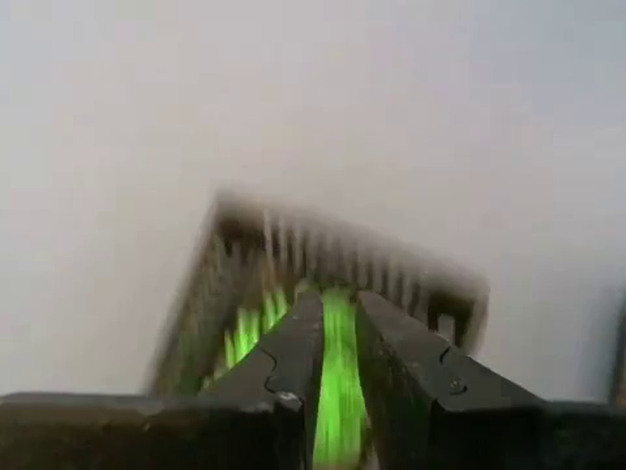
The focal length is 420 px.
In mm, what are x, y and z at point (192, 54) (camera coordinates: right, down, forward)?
(-64, -96, 221)

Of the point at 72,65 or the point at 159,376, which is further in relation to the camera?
the point at 72,65

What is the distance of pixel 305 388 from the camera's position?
0.06 meters

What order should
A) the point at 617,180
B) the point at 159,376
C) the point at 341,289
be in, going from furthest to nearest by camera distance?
1. the point at 617,180
2. the point at 341,289
3. the point at 159,376

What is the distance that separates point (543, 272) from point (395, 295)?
0.08 meters

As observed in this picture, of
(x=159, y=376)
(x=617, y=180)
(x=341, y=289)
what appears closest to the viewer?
(x=159, y=376)

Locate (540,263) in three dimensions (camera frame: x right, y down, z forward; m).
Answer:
(0.113, 0.014, 0.218)

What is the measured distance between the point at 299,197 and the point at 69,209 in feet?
0.39

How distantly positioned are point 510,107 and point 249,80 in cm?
13.6

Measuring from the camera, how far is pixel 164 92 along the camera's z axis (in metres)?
0.22

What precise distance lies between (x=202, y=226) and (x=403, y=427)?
0.17 m

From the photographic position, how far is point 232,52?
222 mm

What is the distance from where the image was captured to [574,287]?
0.713 ft

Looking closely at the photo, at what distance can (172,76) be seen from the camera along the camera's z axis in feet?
0.72

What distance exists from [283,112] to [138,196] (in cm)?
8.7

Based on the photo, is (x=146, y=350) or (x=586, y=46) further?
(x=586, y=46)

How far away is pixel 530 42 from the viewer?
0.23 m

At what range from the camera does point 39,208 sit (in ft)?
0.69

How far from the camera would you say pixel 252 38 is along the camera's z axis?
8.80 inches

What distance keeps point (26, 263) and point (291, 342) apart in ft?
0.64

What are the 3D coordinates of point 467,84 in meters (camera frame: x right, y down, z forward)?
(0.080, -0.078, 0.225)

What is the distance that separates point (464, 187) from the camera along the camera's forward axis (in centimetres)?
22.0

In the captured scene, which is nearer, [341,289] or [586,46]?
[341,289]
